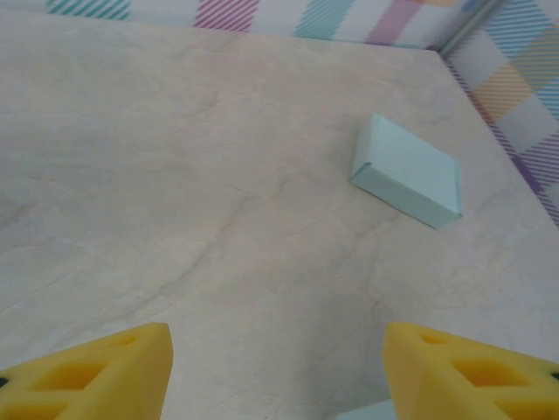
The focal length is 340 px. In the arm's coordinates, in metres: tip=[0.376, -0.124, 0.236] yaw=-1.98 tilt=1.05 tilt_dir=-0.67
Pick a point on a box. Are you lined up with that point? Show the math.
Box: at (398, 168)
Spot straight below the gripper: (163, 389)
Gap right in the picture ≈ 0.252 m
Gap up in the picture ≈ 0.255 m
Picture right, in the arm's axes = (cos(yaw), sin(yaw)) = (cos(-1.98), sin(-1.98)) = (-0.398, -0.917)
Picture up, in the arm's axes = (-sin(yaw), cos(yaw)) = (0.917, -0.398)
Move = gap right × picture right + gap up × picture up = 0.252 × (-0.398, -0.917) + 0.255 × (0.917, -0.398) = (0.134, -0.333) m
New position = tip + move = (0.376, -0.124) + (0.134, -0.333) = (0.510, -0.457) m
Distance to move = √(0.134² + (-0.333)²) = 0.359 m
Lined up (within 0.02 m)? 0.359 ≥ 0.02, so no
